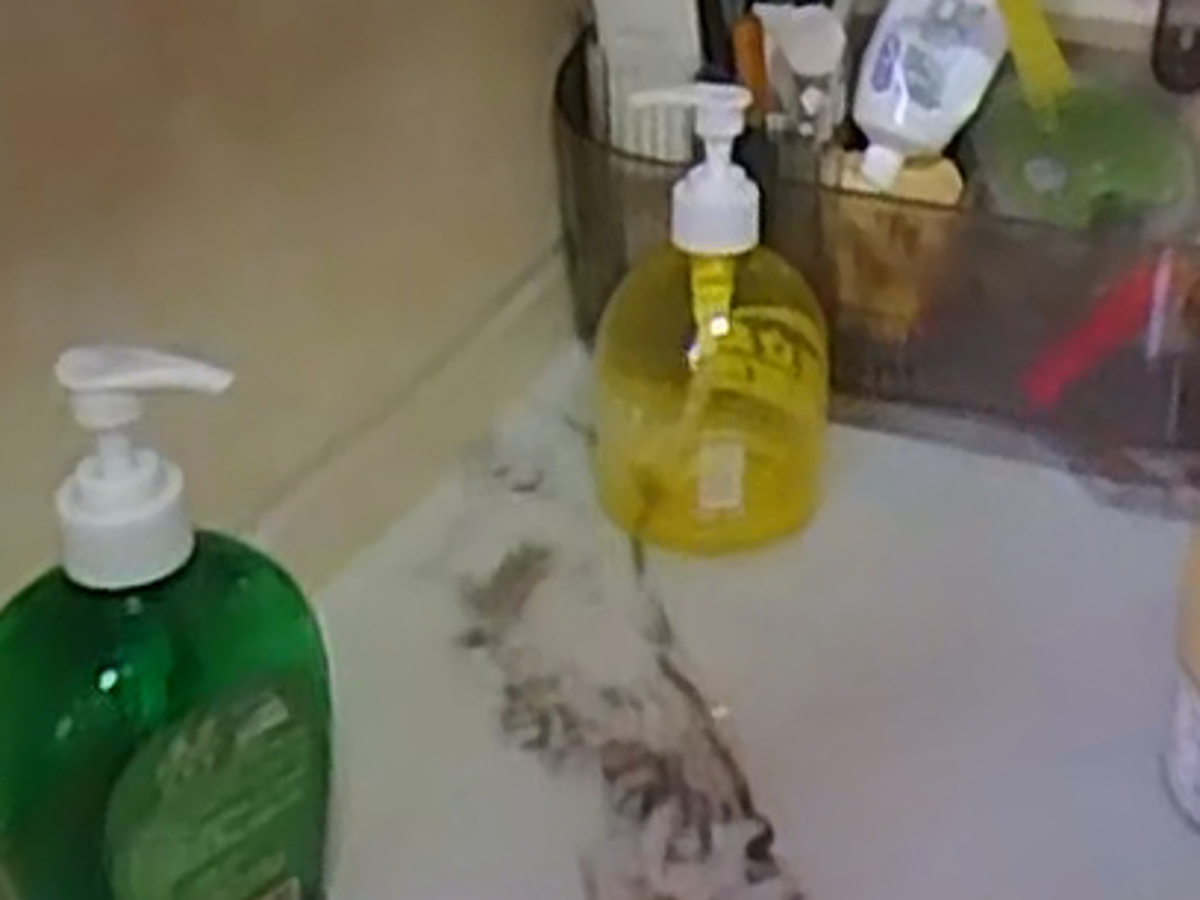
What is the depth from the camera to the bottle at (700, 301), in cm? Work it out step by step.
Edge pixels: (712, 83), (712, 557)
Physical span across the view ≈ 17.2 cm
Span in pixels = 557 - 83 = 474 px
Focal length ≈ 1960 px
Depth = focal length * physical span / span in pixels = 1960 * 17.2 / 474 = 71.1 cm
